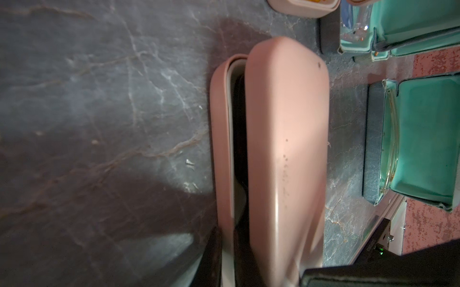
How far forward is the case at (x=412, y=129), measured from the fingertips along where the gripper points, in cm?
15.4 centimeters.
Quick one: lateral offset from the jaws to the case at (x=412, y=129), in cm?
Right 26.8 centimeters.
